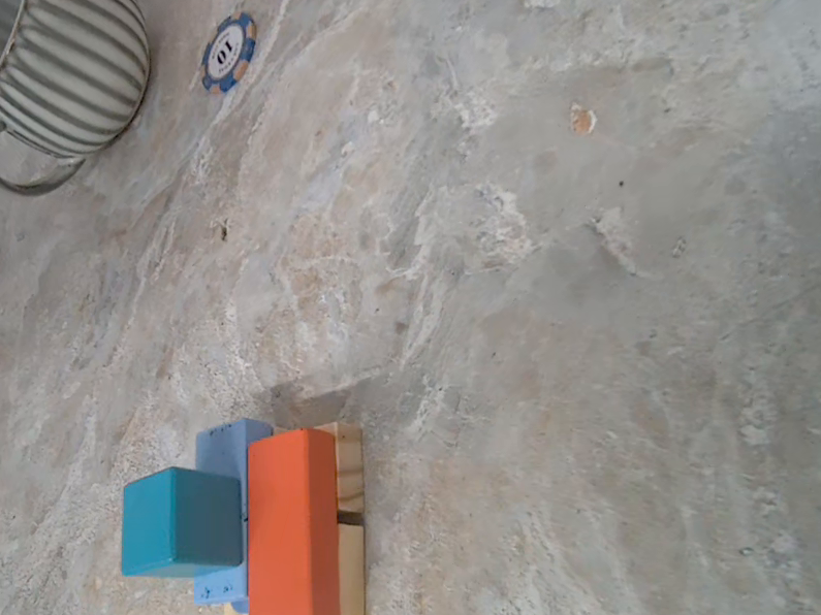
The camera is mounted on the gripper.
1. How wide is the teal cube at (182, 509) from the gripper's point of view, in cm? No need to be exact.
Approx. 4 cm
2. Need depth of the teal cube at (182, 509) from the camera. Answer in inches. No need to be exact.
Approx. 9 in
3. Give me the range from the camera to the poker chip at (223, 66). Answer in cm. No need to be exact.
Approx. 36 cm
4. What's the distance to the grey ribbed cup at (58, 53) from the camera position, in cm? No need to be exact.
Approx. 36 cm
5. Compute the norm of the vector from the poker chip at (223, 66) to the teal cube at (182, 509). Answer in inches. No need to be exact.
Approx. 9 in
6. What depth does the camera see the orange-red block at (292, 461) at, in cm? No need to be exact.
Approx. 23 cm
